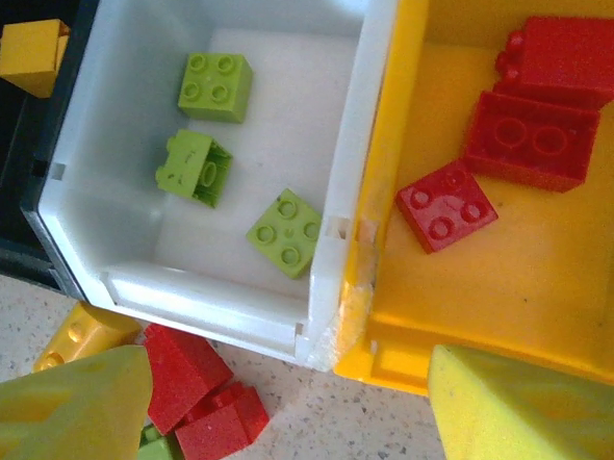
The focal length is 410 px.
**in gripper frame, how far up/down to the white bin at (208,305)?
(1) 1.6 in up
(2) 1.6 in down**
(2) 1.6 in down

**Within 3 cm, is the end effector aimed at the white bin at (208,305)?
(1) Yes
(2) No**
(2) No

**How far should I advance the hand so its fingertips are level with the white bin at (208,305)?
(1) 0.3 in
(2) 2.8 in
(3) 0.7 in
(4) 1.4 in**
(2) 2.8 in

